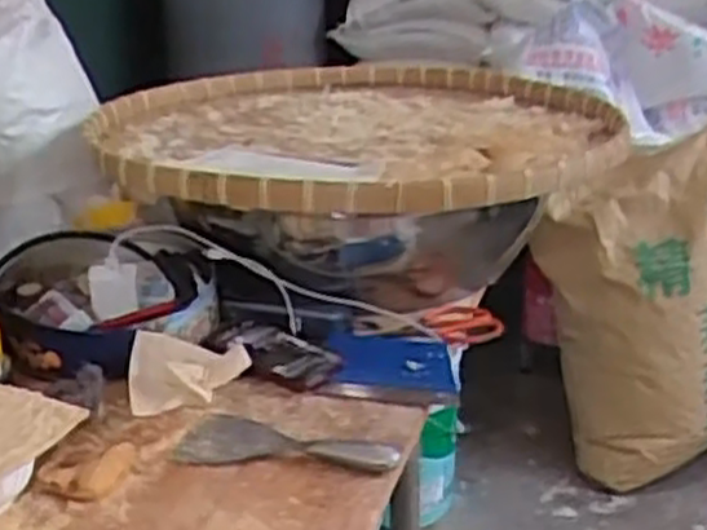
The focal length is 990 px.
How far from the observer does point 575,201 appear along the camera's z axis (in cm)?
170.7

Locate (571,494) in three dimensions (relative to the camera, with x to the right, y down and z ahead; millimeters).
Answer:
(395, 415, 1795)

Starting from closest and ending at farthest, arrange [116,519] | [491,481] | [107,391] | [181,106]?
[116,519] → [107,391] → [181,106] → [491,481]

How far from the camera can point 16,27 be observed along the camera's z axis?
1423mm

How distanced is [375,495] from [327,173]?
20.24 inches

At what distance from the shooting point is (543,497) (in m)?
1.791

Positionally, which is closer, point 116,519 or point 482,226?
point 116,519

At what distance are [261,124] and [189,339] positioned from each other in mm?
450

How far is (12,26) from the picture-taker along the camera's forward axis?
4.651ft

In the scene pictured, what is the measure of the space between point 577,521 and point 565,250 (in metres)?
0.476

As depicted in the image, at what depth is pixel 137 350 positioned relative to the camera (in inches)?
42.98

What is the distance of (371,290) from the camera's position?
1.230 m

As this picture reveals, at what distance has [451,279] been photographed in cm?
126.3

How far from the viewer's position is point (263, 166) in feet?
4.384

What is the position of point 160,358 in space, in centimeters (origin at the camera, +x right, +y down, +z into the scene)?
(-21.3, 10.3, 108.2)

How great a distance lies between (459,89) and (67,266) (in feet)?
2.078

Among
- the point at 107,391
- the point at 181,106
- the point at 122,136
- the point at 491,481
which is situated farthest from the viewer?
the point at 491,481

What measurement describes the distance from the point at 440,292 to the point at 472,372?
846 mm

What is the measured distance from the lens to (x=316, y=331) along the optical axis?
1.198 meters

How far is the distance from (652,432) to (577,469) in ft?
0.595

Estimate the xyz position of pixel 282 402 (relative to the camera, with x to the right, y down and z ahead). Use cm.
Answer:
(-7.6, 14.7, 105.3)

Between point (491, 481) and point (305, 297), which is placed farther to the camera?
point (491, 481)

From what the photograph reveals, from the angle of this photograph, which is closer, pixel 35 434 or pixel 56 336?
pixel 35 434
